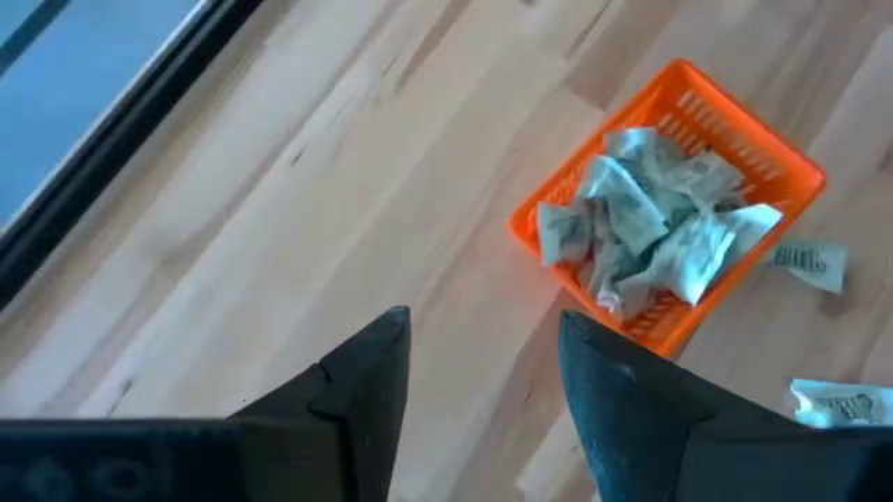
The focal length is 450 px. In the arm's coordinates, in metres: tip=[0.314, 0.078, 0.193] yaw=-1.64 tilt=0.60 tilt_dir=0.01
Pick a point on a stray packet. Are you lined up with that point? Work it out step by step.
Stray packet: at (563, 221)
Where the gripper would land, going straight down: (481, 356)
Offset right in the image ≈ 0.047 m
Offset up in the image ≈ 0.074 m
Image right, in the arm's axes = (cos(yaw), sin(yaw)) = (cos(-1.64), sin(-1.64)) = (-0.069, -0.998)
Image up, in the arm's axes = (-sin(yaw), cos(yaw)) = (0.998, -0.069)
Move = offset right × image right + offset up × image up = 0.047 × (-0.069, -0.998) + 0.074 × (0.998, -0.069) = (0.071, -0.052) m
New position = tip + move = (0.314, 0.078) + (0.071, -0.052) = (0.385, 0.026) m
Distance to move = √(0.071² + (-0.052)²) = 0.088 m
Lined up (within 0.02 m)? 0.088 ≥ 0.02, so no
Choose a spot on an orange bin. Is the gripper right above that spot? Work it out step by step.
Orange bin: at (684, 105)
Where the gripper would land, going straight down: (481, 356)
Offset right in the image ≈ 0.133 m
Offset up in the image ≈ 0.156 m
Image right, in the arm's axes = (cos(yaw), sin(yaw)) = (cos(-1.64), sin(-1.64)) = (-0.069, -0.998)
Image up, in the arm's axes = (-sin(yaw), cos(yaw)) = (0.998, -0.069)
Move = offset right × image right + offset up × image up = 0.133 × (-0.069, -0.998) + 0.156 × (0.998, -0.069) = (0.147, -0.143) m
New position = tip + move = (0.314, 0.078) + (0.147, -0.143) = (0.461, -0.065) m
Distance to move = √(0.147² + (-0.143)²) = 0.205 m
Lined up (within 0.02 m)? 0.205 ≥ 0.02, so no
